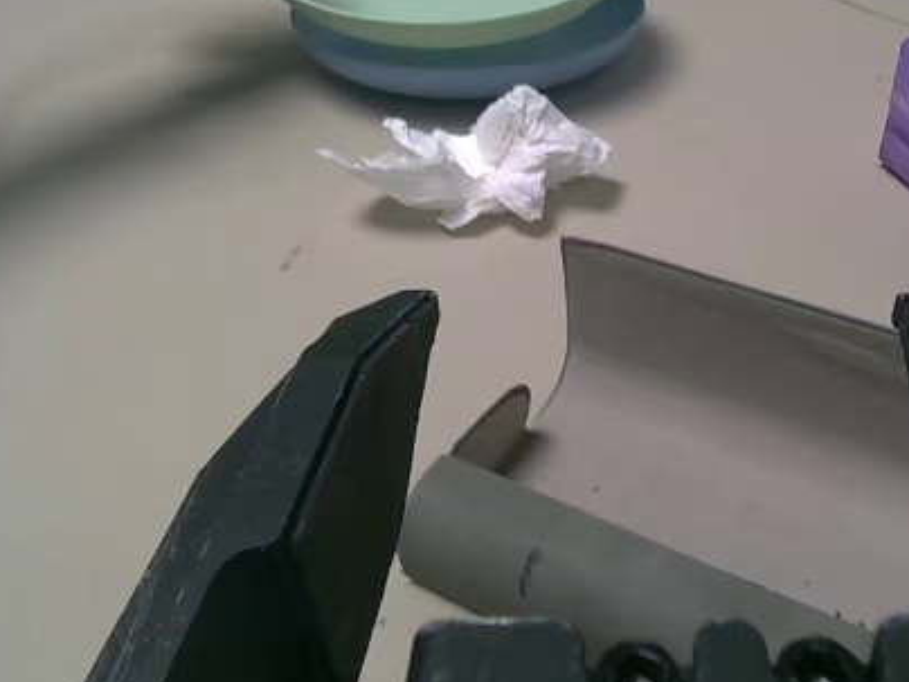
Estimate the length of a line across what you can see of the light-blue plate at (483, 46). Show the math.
Real size ≈ 15.6 cm
Endpoints: (317, 61), (637, 33)
Size in the image = √((637 − 317)² + (61 − 33)²) = 321 px
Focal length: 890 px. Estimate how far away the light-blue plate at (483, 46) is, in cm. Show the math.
Depth = focal length × real size ÷ size in the image = 890 × 15.6 ÷ 321 = 43.3 cm
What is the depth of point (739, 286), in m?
0.227
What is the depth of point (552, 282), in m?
0.306
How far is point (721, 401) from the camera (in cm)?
24.9
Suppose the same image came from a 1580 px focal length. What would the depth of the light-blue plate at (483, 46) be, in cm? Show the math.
Depth = focal length × real size ÷ size in the image = 1580 × 15.6 ÷ 321 = 76.8 cm
